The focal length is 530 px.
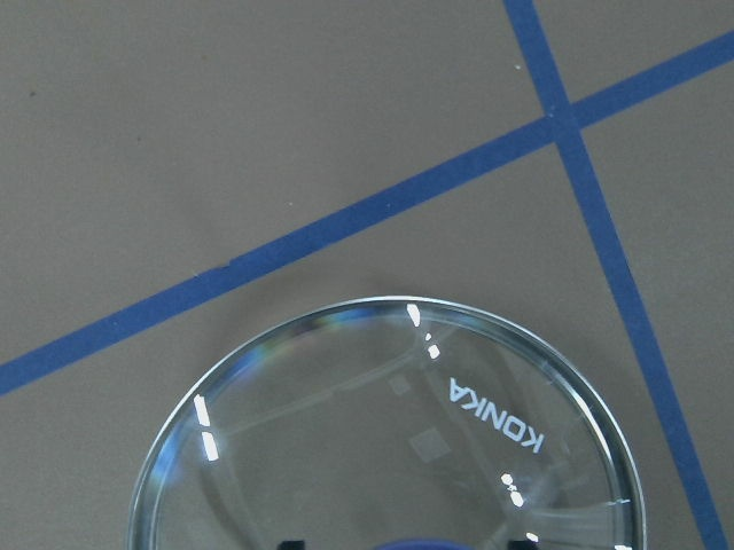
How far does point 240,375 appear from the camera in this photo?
20.0 cm

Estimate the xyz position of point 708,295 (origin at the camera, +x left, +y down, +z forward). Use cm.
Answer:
(-13.8, 0.7, 21.5)

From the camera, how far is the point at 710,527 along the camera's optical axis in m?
0.231

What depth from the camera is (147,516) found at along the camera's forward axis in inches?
7.86

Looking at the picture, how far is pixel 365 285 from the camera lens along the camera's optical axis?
0.667ft

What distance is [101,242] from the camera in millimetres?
193

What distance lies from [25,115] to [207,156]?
6.3 centimetres

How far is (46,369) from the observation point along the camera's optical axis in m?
0.198

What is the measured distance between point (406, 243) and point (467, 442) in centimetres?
8.1

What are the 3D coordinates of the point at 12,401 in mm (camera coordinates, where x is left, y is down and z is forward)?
(133, 46, 198)

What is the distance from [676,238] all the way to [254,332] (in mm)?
169

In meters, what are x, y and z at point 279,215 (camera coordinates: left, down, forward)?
(0.032, -0.023, 0.197)

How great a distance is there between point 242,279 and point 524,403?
118mm

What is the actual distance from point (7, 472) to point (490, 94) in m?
0.231

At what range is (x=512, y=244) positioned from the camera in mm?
205

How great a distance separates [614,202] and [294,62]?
0.431 ft

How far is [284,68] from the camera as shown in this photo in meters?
0.190

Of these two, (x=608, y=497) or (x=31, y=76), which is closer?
(x=31, y=76)

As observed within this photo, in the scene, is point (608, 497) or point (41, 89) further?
point (608, 497)

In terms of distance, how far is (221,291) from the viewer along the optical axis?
200mm
